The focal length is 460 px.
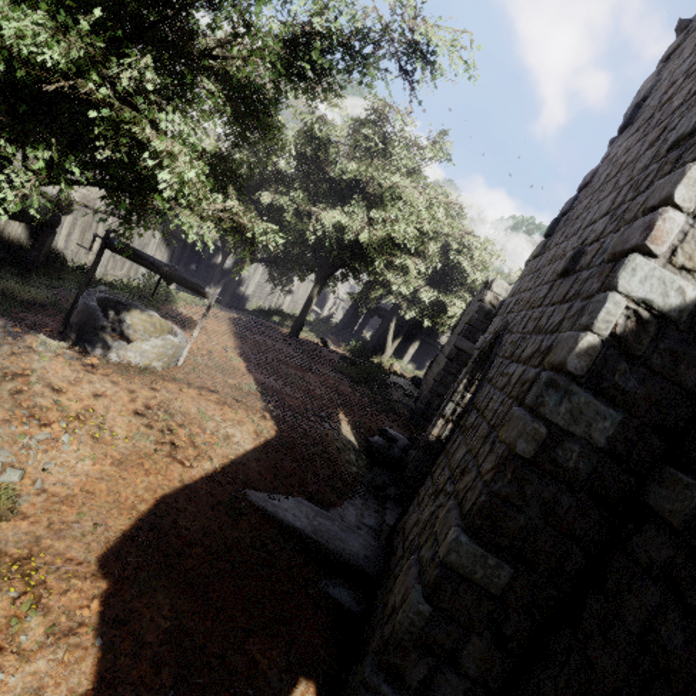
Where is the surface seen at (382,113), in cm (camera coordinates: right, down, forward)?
(109, -702, 1426)

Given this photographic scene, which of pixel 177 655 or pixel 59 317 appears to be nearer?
pixel 177 655

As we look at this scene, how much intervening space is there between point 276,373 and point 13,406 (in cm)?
666

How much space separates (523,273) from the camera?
921 centimetres

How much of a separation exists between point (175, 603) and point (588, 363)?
4608 millimetres

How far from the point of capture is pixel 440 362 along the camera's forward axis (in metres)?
16.0

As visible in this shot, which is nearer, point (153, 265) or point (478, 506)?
point (478, 506)

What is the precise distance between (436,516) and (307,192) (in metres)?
13.7

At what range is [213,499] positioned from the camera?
6.20 m

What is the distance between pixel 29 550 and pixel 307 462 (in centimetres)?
448

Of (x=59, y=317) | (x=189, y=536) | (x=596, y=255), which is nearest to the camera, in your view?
(x=596, y=255)

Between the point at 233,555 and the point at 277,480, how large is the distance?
5.97 feet

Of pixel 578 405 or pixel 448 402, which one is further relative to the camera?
pixel 448 402

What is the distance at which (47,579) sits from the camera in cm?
434

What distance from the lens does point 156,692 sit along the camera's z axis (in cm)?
386

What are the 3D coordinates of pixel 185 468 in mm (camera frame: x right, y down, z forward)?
(-2242, 1689, 6414)

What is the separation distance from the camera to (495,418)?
17.1ft

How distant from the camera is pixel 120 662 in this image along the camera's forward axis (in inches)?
156

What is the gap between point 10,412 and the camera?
230 inches

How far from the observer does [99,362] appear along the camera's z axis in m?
7.24

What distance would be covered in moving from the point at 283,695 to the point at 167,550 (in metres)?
1.97

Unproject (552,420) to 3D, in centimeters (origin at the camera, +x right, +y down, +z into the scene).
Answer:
(183, 66, 392)

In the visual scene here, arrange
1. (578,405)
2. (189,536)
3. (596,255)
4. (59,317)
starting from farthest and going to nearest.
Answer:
(59,317), (189,536), (596,255), (578,405)
